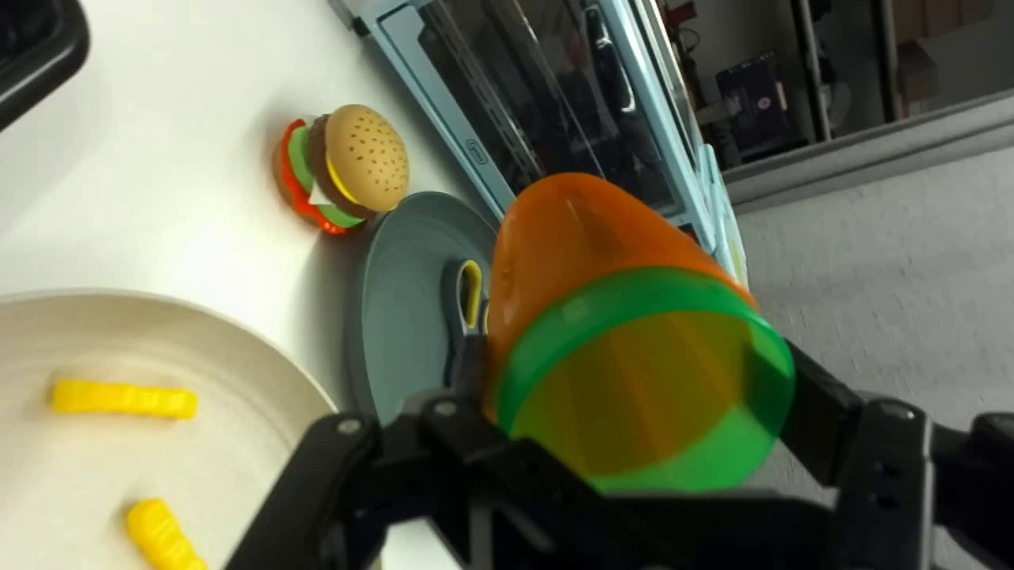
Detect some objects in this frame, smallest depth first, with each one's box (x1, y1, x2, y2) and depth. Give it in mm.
beige plate: [0, 293, 334, 570]; 211 mm
yellow toy french fry: [51, 379, 197, 420]; 212 mm
yellow toy french fry: [126, 499, 208, 570]; 227 mm
toy hamburger: [273, 104, 409, 234]; 328 mm
gray plate: [346, 192, 496, 424]; 391 mm
light blue toaster oven: [330, 0, 747, 285]; 501 mm

